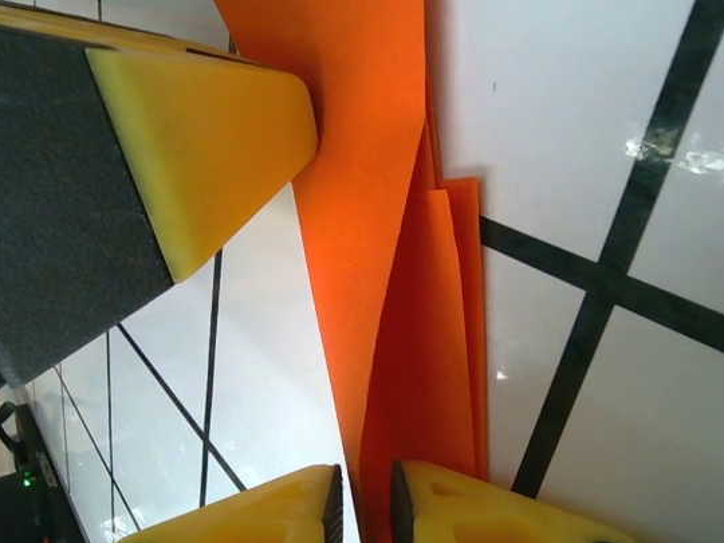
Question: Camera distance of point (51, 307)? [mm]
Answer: 82 mm

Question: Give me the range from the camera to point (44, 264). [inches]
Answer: 3.1 in

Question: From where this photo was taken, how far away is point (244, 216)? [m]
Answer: 0.091 m

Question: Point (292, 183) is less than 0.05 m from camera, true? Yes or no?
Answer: no

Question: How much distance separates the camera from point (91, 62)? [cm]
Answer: 7.0 cm

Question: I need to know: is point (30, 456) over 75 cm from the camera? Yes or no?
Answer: no

